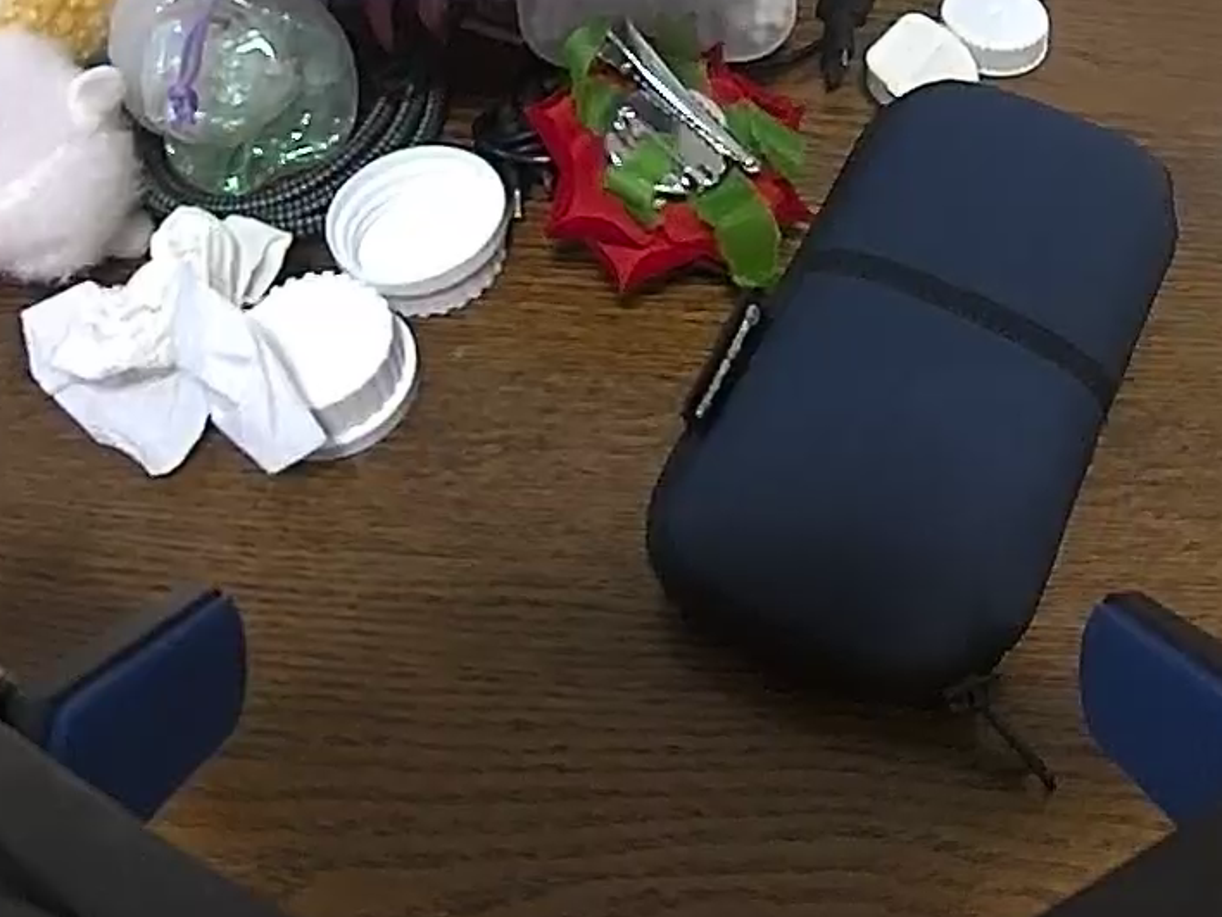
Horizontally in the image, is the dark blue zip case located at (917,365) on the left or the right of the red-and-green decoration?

right

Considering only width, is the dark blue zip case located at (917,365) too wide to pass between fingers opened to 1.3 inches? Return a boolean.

True

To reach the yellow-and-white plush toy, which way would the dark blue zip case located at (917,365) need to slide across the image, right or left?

left

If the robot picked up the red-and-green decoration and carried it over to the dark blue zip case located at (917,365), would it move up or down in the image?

down

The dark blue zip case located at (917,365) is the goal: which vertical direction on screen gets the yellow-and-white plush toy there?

down

